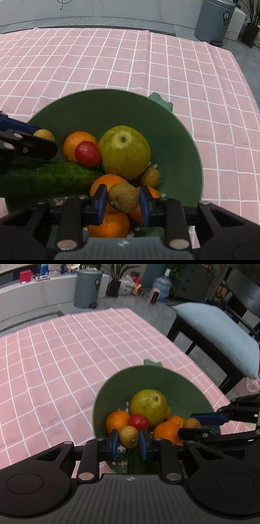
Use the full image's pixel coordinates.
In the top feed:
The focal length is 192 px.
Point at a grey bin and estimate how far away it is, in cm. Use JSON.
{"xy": [213, 21], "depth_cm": 107.1}
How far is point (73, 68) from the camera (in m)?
0.33
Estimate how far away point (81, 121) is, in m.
0.22
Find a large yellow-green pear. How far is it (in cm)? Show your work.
Pixel: (124, 151)
Edge pixels: (119, 125), (130, 179)
Apparent size = sqrt((130 - 119)^2 + (179 - 125)^2) = 55 px
Real size: about 5.4 cm
Distance from the camera = focal length * real size / apparent size = 192 * 5.4 / 55 = 18.9 cm
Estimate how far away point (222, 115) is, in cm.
28.4
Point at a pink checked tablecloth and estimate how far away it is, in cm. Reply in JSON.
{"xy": [101, 59], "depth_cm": 34.4}
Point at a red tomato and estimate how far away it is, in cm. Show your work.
Pixel: (87, 153)
Edge pixels: (74, 154), (101, 154)
Apparent size = 101 - 74 = 27 px
Real size: about 2.6 cm
Distance from the camera = focal length * real size / apparent size = 192 * 2.6 / 27 = 18.5 cm
